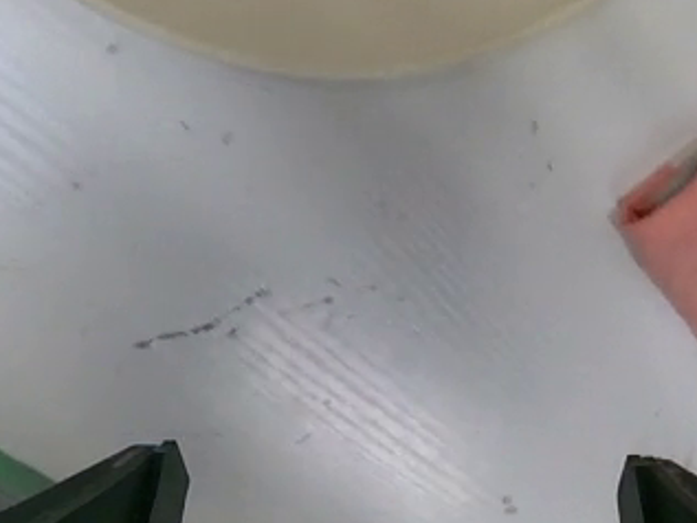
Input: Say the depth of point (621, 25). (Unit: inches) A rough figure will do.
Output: 9 inches
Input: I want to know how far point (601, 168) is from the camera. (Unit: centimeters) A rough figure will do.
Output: 24 centimeters
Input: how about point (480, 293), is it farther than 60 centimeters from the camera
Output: nope
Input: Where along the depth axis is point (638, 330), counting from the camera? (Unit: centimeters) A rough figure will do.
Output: 26 centimeters
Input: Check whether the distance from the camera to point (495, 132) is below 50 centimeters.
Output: yep
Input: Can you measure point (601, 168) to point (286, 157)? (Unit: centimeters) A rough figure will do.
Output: 8 centimeters
